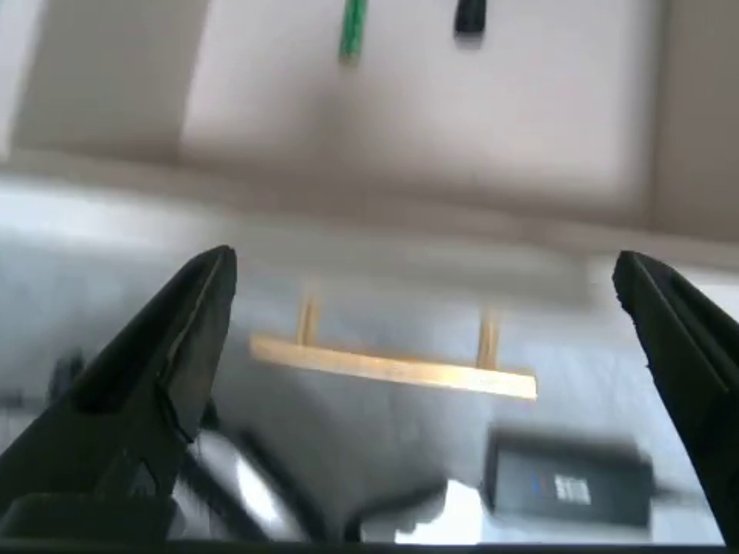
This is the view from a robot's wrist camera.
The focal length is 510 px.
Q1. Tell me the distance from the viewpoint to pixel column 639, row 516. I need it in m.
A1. 0.679 meters

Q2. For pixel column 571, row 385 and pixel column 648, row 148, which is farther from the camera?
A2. Pixel column 571, row 385

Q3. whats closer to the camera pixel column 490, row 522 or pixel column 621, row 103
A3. Pixel column 621, row 103

